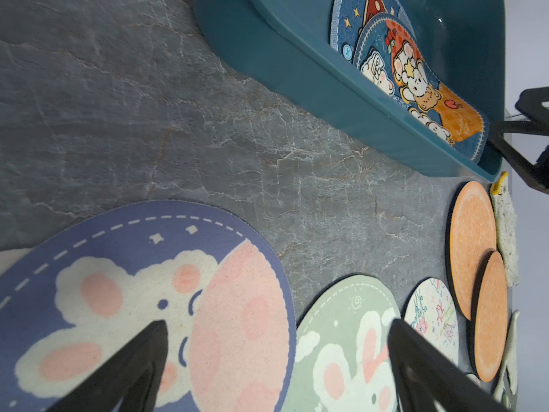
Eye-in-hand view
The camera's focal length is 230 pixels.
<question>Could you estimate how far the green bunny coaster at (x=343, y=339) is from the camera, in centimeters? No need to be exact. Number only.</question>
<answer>21</answer>
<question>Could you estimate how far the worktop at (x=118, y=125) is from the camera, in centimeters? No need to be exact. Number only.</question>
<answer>12</answer>
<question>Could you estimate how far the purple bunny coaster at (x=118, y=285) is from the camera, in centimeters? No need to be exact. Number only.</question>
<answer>12</answer>
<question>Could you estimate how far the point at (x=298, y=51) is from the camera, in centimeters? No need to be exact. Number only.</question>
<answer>12</answer>
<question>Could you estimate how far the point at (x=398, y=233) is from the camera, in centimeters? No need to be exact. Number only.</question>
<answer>27</answer>
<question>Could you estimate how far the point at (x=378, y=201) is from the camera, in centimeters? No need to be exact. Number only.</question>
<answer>25</answer>
